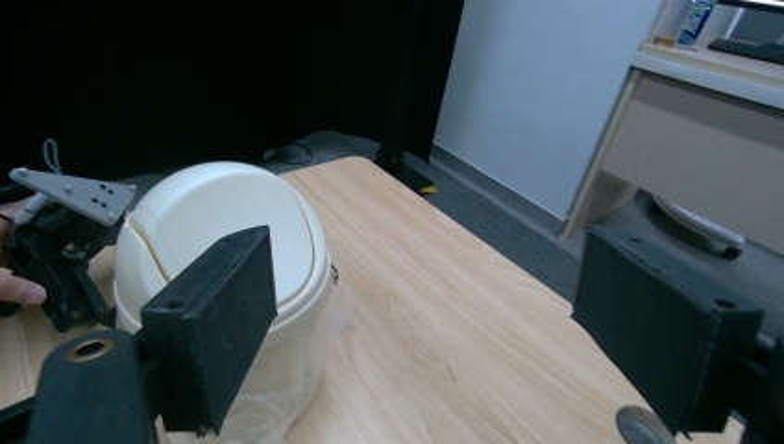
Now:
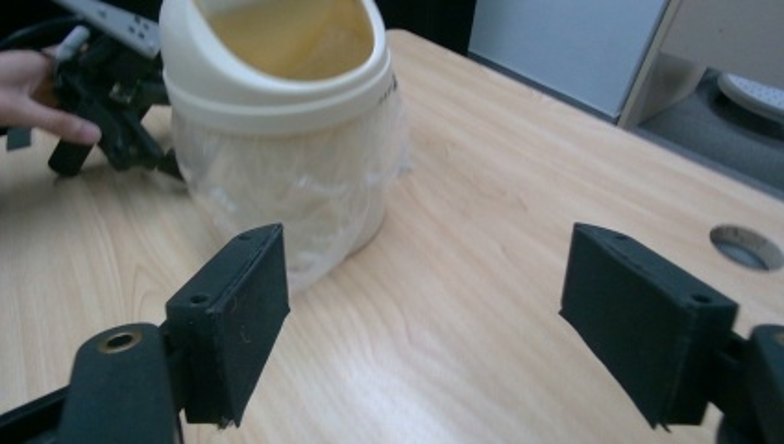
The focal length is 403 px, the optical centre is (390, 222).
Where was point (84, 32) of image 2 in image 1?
[47, 197]
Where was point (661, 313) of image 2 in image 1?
on the gripper
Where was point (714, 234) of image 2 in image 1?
[621, 413]
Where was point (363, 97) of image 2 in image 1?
[298, 320]
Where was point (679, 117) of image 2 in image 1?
[620, 223]
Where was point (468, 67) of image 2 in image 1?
[419, 206]
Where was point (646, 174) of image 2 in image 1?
[566, 342]
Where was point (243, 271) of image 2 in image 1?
on the gripper
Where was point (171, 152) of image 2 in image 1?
[114, 308]
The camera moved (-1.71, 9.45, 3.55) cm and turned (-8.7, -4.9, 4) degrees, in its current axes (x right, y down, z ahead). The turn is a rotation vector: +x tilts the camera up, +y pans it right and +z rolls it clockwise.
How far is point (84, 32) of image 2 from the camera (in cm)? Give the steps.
Match in image 1: (47, 197)
Lens distortion: small
With the camera's turn undone = (47, 197) rotated by (8.7, 4.9, -4) degrees = (95, 160)
Shift in y = 160 - 32 = 128 px
Pixels from centre = 160 - 222 = -62 px
Depth = (focal length * move down - pixels from centre * move ahead) / shift = (403 * 9.45 - (-62) * 3.55) / 128 = (3808.35 - (-220.1)) / 128 = 4028.45 / 128 = 31.5 cm
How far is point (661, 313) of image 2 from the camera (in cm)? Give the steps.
Match in image 1: it moves with the camera, so can't triangulate
Estimated depth ≈ 7.0 cm
